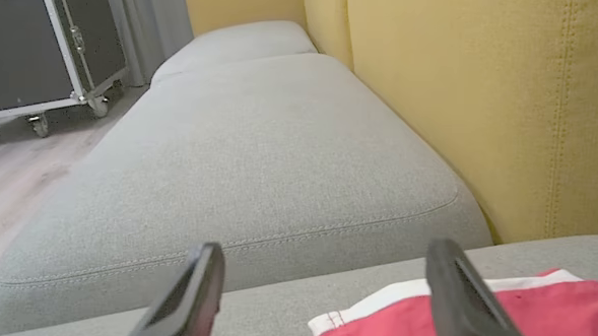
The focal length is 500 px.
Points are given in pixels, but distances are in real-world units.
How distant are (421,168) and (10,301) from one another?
0.46 meters

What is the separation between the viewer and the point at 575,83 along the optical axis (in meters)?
0.44

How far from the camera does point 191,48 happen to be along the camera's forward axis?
2082 mm

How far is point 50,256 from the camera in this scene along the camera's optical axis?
0.52 metres

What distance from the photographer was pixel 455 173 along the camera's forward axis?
64.4 centimetres

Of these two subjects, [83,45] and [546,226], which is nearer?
[546,226]

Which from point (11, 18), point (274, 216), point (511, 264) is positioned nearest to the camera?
point (511, 264)

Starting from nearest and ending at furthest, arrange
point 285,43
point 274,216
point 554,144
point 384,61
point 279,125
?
point 554,144
point 274,216
point 279,125
point 384,61
point 285,43

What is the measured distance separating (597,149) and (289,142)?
368 mm

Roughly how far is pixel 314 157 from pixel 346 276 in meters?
0.27

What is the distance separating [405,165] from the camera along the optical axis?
23.23 inches

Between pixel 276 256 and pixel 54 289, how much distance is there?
223mm

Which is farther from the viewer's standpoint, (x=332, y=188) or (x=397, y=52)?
(x=397, y=52)

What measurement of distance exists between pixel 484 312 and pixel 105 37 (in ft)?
10.43

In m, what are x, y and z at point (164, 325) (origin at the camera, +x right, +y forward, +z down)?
(-0.023, 0.086, 0.028)

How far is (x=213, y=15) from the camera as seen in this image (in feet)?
8.61

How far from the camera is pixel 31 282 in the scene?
50.2 centimetres

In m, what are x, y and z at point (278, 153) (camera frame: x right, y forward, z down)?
(-0.026, 0.647, -0.017)

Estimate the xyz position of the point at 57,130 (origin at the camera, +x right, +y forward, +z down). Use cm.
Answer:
(-122.4, 260.6, -18.6)

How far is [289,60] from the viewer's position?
1353mm

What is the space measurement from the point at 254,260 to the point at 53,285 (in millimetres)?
202

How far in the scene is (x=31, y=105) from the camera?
8.010 feet

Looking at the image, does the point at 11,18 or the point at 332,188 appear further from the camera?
the point at 11,18
